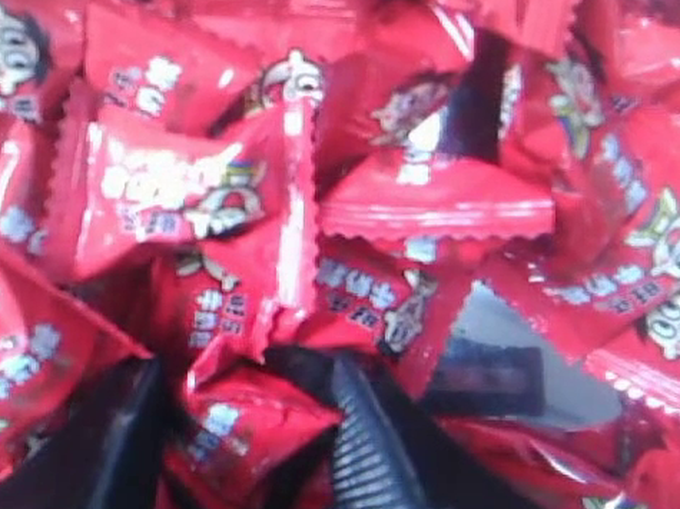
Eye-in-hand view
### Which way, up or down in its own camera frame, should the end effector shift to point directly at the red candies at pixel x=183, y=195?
Up.

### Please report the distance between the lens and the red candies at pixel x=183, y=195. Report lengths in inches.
4.0 inches.

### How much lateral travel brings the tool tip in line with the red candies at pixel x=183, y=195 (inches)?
Left 0.4 inches.

